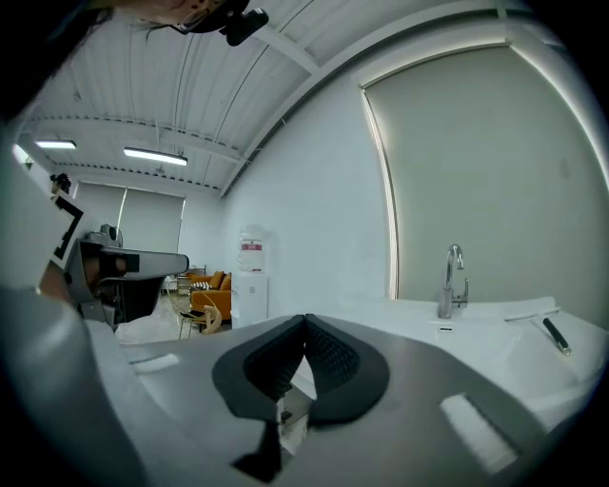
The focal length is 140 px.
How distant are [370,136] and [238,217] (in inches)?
94.82

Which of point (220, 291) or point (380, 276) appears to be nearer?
point (380, 276)

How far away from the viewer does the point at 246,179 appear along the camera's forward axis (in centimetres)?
243.3

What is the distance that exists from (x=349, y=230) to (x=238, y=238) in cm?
208.0

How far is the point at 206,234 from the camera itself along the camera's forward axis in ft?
11.401

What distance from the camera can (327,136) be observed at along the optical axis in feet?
3.240

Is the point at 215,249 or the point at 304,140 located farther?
the point at 215,249

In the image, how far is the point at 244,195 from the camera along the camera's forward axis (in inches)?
94.26

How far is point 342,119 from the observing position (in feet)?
2.925

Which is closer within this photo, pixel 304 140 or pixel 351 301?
pixel 351 301

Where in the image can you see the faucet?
(445, 302)

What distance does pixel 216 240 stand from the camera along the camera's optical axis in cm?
362.9

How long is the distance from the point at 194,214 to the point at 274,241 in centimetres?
343.9

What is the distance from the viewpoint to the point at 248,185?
7.428 ft

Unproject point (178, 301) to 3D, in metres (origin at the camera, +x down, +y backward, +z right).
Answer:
(1.301, -2.381, -2.752)

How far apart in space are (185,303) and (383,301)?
348.8 centimetres

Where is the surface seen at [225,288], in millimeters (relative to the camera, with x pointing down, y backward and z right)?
(696, -1931, -1196)

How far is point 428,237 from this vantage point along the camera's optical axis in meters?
0.598
